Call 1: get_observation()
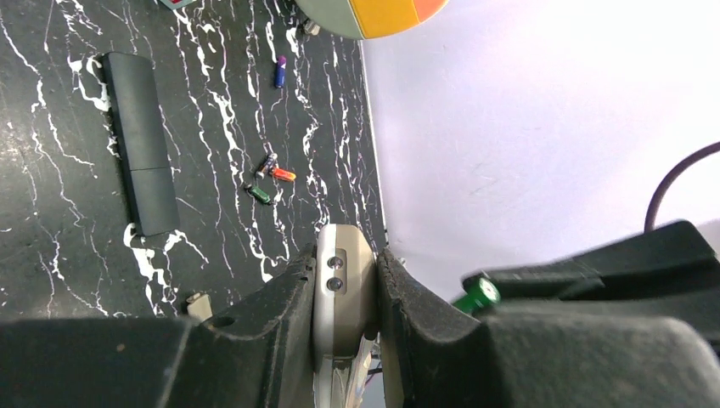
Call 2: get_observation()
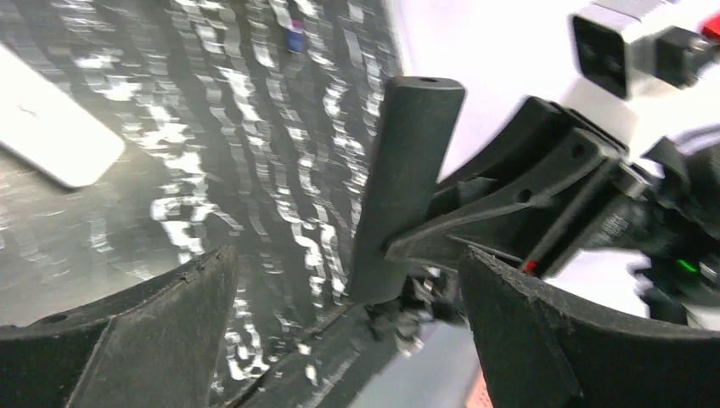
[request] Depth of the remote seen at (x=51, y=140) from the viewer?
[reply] 26.1cm.
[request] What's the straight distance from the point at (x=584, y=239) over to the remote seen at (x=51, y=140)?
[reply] 35.7cm.
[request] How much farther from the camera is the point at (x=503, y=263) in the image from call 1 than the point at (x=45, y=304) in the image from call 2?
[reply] 49.4cm.
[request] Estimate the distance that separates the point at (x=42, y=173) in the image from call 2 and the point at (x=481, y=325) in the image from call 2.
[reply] 32.2cm.
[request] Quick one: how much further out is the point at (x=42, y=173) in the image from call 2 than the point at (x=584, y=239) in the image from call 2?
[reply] 7.2cm.
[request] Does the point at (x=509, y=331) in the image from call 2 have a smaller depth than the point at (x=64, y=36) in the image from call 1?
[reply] Yes.
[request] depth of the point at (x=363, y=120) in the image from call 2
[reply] 59.7cm.
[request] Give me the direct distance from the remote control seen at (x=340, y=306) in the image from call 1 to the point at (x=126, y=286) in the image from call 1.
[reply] 26.1cm.
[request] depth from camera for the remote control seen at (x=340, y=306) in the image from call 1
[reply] 11.3cm.
